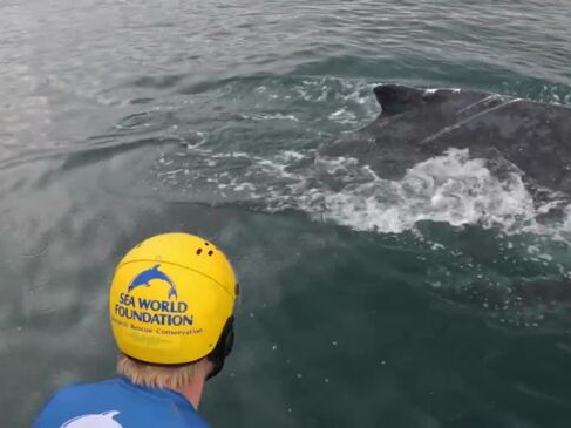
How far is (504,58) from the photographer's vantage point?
15683 mm

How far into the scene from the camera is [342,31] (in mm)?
18448

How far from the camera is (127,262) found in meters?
3.47

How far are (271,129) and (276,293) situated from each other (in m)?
4.91

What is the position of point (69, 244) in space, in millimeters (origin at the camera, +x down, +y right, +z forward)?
(431, -3048, 8489)

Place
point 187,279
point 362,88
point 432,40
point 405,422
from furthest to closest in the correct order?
point 432,40 → point 362,88 → point 405,422 → point 187,279

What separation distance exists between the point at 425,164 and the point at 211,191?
10.9ft

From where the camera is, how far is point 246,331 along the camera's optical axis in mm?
6703

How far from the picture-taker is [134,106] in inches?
526

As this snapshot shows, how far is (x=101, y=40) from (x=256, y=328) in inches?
579

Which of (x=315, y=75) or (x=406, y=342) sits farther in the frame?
(x=315, y=75)

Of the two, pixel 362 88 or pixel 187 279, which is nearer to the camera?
pixel 187 279

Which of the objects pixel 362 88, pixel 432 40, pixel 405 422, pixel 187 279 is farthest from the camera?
pixel 432 40

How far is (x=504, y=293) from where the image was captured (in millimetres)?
6846

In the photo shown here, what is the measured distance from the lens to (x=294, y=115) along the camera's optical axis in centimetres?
1215

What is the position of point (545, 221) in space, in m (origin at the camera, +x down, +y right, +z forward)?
(0.10, 3.57, 8.00)

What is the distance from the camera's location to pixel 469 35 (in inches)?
697

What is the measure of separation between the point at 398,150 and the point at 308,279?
2794mm

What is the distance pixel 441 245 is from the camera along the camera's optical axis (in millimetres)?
7779

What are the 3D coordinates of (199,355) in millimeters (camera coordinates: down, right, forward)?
(818, -493, 3434)

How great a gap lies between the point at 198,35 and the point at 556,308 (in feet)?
49.3

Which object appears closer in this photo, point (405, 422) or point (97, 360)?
point (405, 422)

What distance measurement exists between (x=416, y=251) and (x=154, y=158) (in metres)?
5.26
